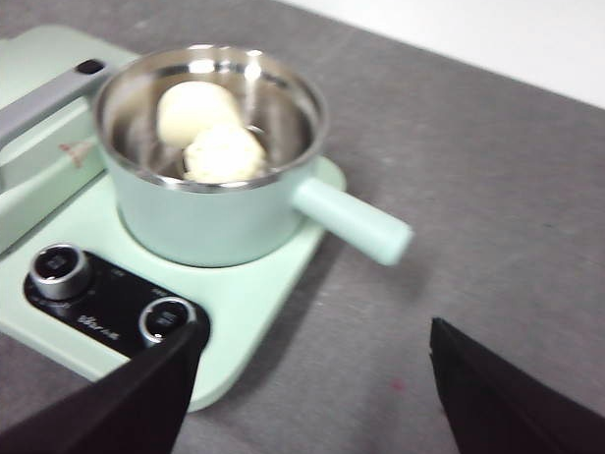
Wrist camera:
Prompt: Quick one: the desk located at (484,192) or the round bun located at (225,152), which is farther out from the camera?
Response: The desk.

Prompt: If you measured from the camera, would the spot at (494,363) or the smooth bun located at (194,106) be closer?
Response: The spot at (494,363).

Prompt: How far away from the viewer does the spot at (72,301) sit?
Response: Approximately 29.8 cm.

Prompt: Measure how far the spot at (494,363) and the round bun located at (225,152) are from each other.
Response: Approximately 25.4 cm.

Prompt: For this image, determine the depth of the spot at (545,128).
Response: Approximately 59.7 cm.

